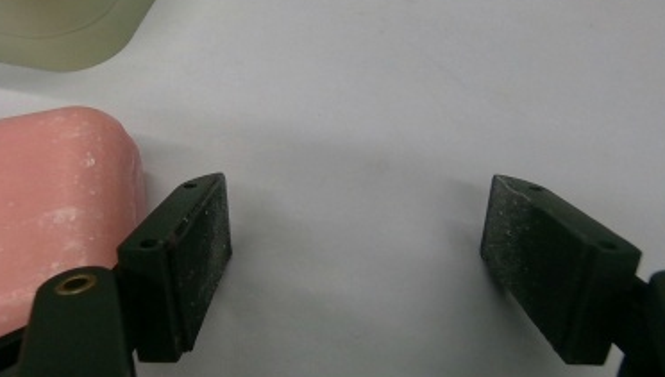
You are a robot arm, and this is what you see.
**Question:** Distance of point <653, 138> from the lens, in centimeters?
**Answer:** 12.8 cm

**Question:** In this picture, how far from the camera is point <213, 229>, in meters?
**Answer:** 0.082 m

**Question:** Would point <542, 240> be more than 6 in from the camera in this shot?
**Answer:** No

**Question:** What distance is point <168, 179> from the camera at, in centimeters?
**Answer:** 11.4 cm

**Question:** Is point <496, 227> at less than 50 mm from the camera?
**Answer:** No

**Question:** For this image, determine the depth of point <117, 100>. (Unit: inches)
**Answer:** 5.0 in

